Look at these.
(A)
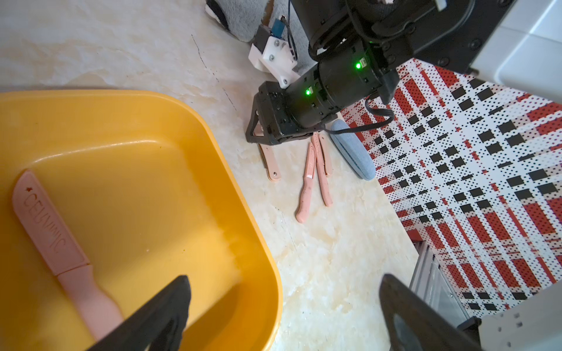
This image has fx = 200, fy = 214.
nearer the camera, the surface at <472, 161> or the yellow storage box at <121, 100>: yellow storage box at <121, 100>
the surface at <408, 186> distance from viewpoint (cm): 56.7
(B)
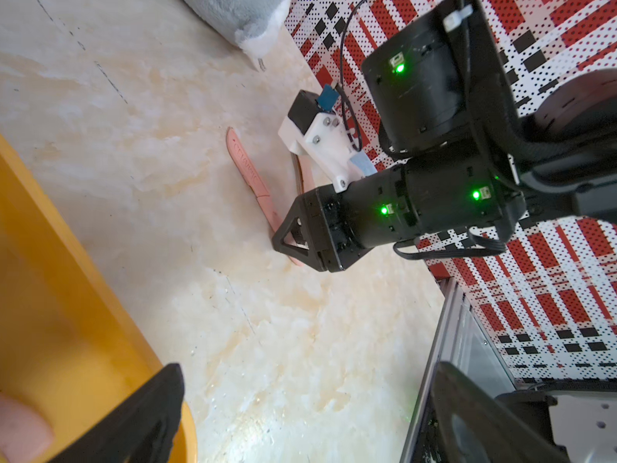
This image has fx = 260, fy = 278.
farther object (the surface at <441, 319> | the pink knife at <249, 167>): surface at <441, 319>
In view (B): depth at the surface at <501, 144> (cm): 14.1
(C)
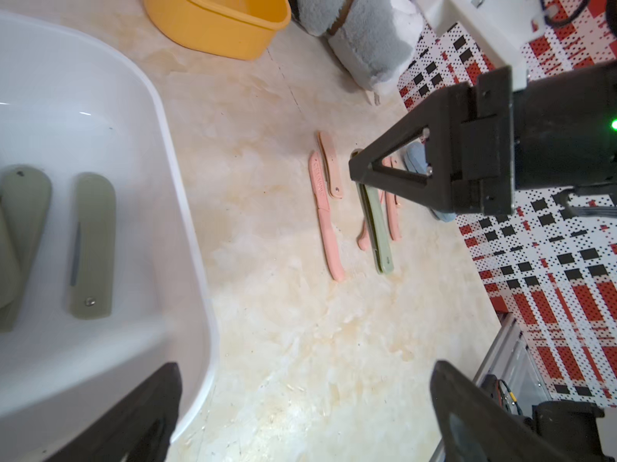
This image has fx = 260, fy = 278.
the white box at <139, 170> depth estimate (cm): 22.0
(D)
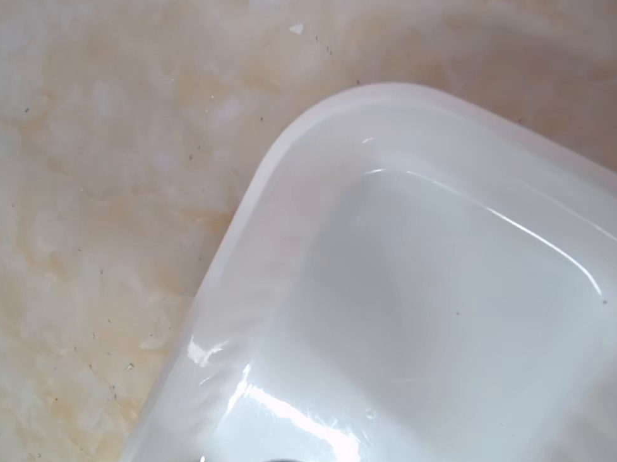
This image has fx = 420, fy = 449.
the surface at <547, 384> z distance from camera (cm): 18.7
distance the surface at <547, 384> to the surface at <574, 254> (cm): 5.3
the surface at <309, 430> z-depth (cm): 21.3
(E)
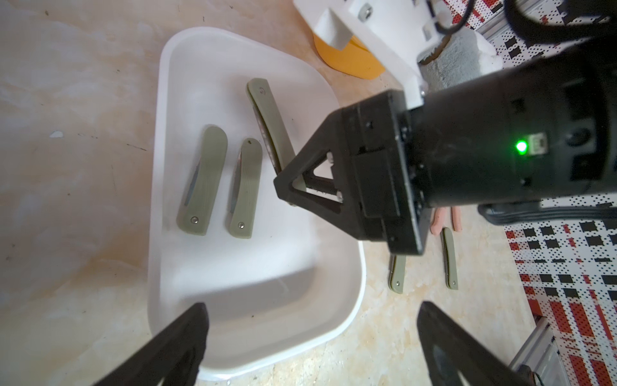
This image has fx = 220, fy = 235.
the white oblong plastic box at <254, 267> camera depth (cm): 21.2
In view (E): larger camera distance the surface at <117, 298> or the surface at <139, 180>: surface at <139, 180>
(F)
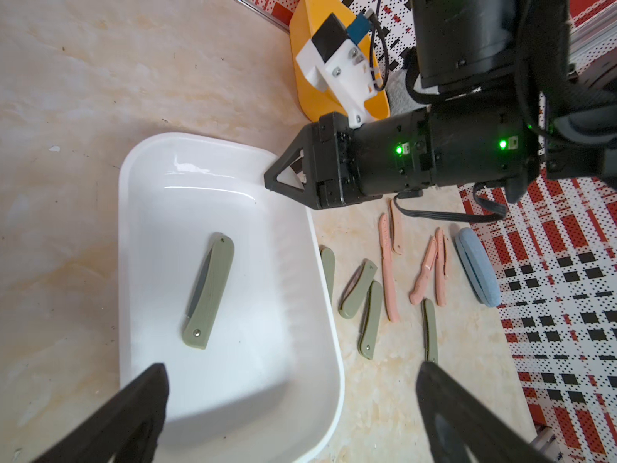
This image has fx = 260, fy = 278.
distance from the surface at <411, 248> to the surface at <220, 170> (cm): 36.9
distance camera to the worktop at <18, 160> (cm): 18.3
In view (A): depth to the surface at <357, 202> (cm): 43.9
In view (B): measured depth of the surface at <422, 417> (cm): 34.4
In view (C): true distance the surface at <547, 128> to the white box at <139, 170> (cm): 27.9
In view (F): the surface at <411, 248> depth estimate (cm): 48.8
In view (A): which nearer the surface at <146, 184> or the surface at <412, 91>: surface at <146, 184>
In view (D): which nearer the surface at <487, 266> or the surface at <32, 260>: surface at <487, 266>
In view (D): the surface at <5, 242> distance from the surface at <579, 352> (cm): 33.1
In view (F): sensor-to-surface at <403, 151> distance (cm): 19.1
